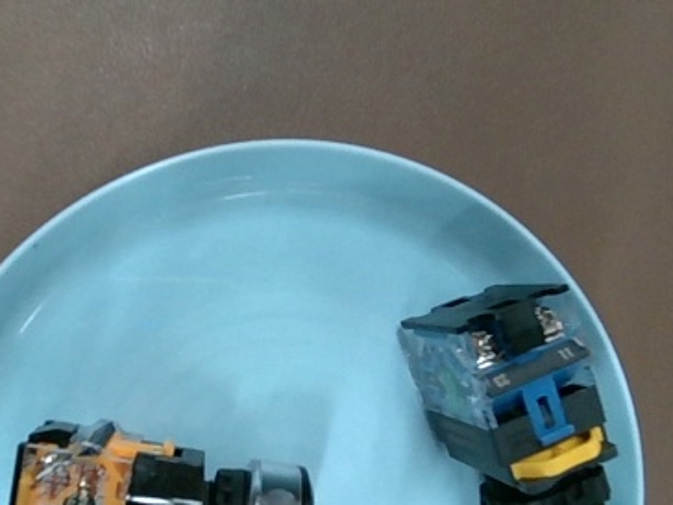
Question: For this photo, is point (x=468, y=237) or point (x=659, y=352) closer to the camera?
Answer: Point (x=468, y=237).

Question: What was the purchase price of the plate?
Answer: The price of the plate cannot be determined from the photo.

Question: depth of point (x=180, y=496)
Answer: About 14.7 centimeters.

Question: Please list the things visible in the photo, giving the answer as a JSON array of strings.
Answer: ["light blue plate", "black and blue electrical component with a yellow part", "orange and black electrical component", "brown surface"]

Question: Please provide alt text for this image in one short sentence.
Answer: Two electrical components rest on a light blue plate set on a brown surface.

Question: In this image, is point (x=422, y=28) over 9 centimeters away from the camera?
Answer: Yep.

Question: Does the blue plate at (x=254, y=306) sit beyond the 8 centimeters mark from the camera?
Answer: Yep.

